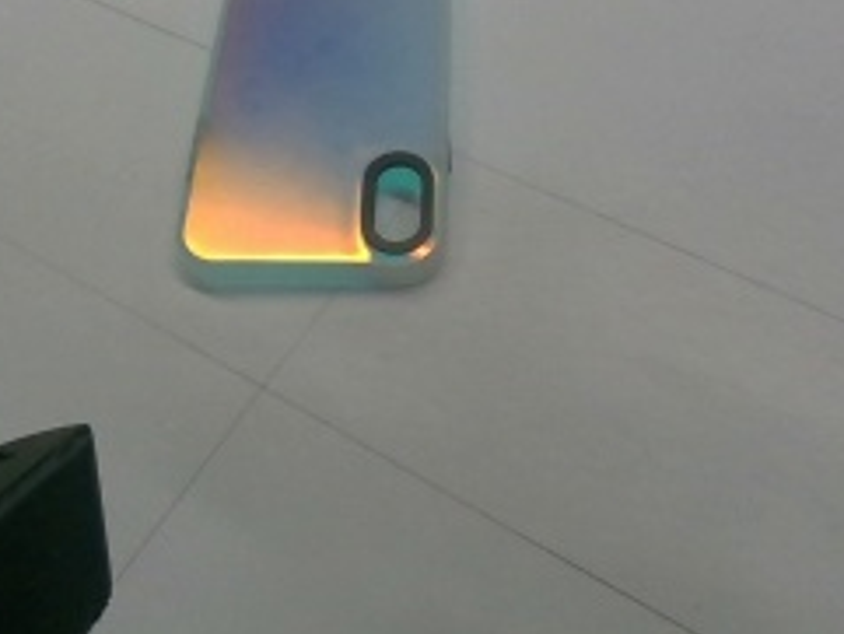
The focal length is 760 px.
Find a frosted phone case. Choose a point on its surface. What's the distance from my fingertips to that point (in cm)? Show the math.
Where the fingertips would meet: at (468, 457), depth ≈ 11.2 cm
Frosted phone case: at (313, 208), depth ≈ 21.7 cm
Forward = object depth − fingertip depth = 21.7 − 11.2 = 10.5 cm
Right of the fingertips ≈ -3.6 cm
Down from the fingertips ≈ -6.5 cm
Total distance = √(forward² + right² + down²) = √(10.5² + (-3.6)² + (-6.5)²) = 12.9 cm
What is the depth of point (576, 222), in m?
0.215
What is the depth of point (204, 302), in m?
0.212
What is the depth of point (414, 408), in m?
0.195
